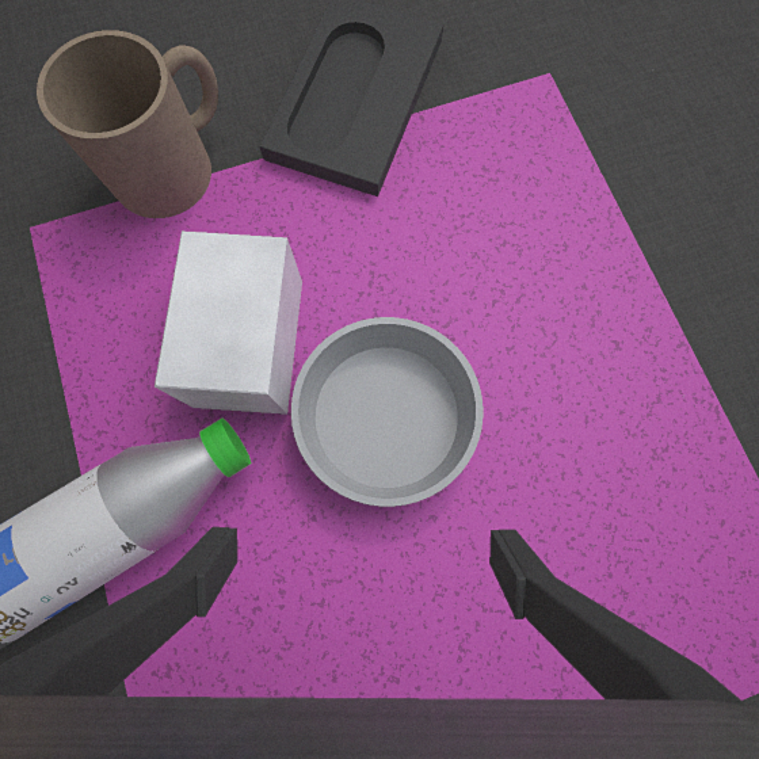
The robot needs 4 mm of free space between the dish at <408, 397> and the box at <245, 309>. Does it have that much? Yes
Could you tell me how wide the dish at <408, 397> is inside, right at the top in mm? 99 mm
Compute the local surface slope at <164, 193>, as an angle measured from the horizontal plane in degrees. 89 deg
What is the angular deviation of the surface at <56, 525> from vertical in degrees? 80 deg
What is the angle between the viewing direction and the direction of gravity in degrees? 14 deg
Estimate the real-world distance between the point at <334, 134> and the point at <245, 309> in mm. 164 mm
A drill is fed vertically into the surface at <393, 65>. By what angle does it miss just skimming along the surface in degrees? 90 deg
